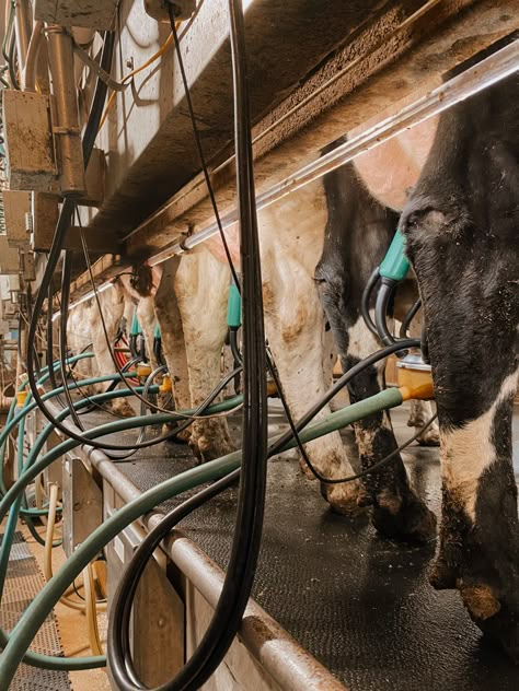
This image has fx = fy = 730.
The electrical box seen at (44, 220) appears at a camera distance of 2.17 m.
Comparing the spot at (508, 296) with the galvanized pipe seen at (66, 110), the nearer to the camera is the spot at (508, 296).
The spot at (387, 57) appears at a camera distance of 1.17 m.
